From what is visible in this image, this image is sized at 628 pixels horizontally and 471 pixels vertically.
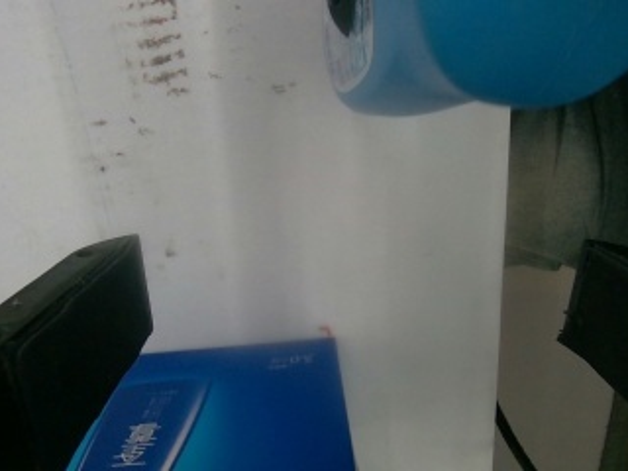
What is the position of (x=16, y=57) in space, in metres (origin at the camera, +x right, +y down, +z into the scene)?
(-0.196, -0.117, 0.278)

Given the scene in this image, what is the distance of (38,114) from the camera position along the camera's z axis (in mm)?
289

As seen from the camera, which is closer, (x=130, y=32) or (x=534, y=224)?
(x=130, y=32)

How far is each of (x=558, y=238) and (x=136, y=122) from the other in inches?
16.40

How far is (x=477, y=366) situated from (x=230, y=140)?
0.276 metres

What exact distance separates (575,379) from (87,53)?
53.76 inches

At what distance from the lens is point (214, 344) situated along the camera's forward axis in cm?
34.7

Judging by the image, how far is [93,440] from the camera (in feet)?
0.832

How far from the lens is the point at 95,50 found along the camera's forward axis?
27.9 centimetres

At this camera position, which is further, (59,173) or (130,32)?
(59,173)

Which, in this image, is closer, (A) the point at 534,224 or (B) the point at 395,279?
(B) the point at 395,279

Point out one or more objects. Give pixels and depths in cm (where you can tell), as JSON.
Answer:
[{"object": "bottle", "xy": [505, 50]}, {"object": "blue box", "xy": [222, 407], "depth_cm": 27.6}]

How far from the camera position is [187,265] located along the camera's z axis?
326mm

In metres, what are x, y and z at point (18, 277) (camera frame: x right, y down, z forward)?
(-0.225, 0.032, 0.323)

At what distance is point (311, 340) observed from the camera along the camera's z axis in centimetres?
34.6

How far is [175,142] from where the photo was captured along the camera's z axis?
0.981ft

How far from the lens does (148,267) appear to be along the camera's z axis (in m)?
0.325

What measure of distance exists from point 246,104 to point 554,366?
1.211 meters
